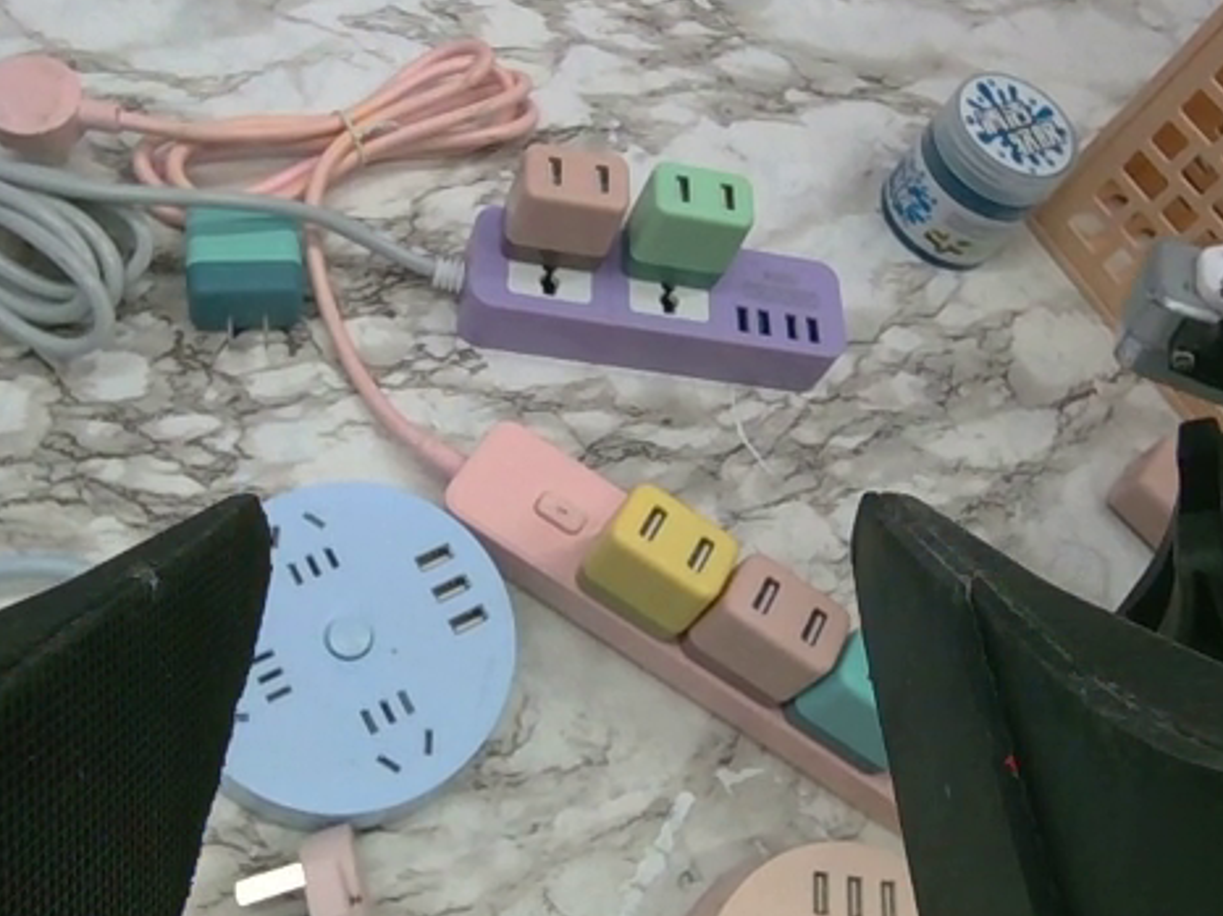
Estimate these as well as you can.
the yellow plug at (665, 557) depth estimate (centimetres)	36
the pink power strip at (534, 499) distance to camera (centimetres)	41
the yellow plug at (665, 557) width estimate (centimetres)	4
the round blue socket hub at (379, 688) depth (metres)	0.35
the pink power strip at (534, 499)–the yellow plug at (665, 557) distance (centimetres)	7
